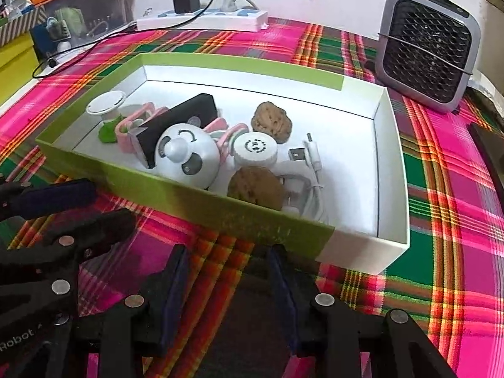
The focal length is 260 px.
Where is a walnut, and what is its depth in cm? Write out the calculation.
Position in the image: (270, 119)
Endpoints: (255, 112), (291, 131)
Span in pixels = sqrt((291 - 255)^2 + (131 - 112)^2) = 41 px
True span ≈ 2.7 cm
Distance = focal length * true span / span in pixels = 260 * 2.7 / 41 = 17.1 cm
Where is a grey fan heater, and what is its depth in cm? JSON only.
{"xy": [420, 60], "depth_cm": 19.0}
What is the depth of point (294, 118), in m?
0.200
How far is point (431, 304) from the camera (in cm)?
9.9
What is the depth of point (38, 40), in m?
0.400
